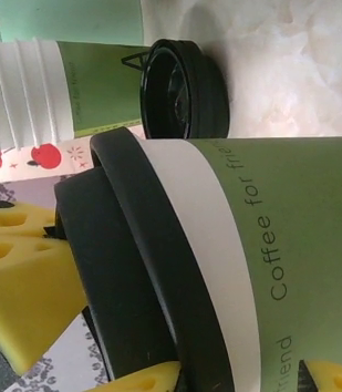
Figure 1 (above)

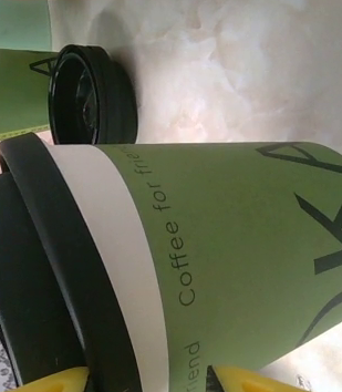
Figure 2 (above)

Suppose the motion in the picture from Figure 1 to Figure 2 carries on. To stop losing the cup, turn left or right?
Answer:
Left
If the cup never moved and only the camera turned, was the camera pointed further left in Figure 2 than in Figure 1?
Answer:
No
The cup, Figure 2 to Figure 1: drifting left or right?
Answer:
Right
